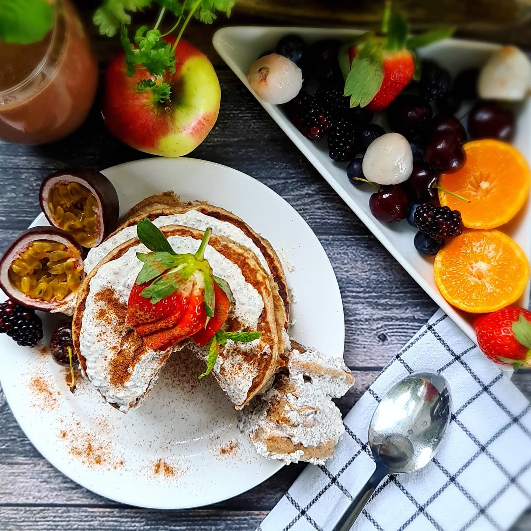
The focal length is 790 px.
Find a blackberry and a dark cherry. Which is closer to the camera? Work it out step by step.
Blackberry: at (438, 221), depth: about 45.3 cm
Dark cherry: at (490, 121), depth: about 38.9 cm
Comparison: 38.9 < 45.3
Answer: dark cherry
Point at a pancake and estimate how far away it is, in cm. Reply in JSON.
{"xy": [143, 364], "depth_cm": 44.0}
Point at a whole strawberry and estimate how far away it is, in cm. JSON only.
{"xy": [383, 61], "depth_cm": 37.8}
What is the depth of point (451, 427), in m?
0.483
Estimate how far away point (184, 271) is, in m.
0.397
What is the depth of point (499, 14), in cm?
29.3
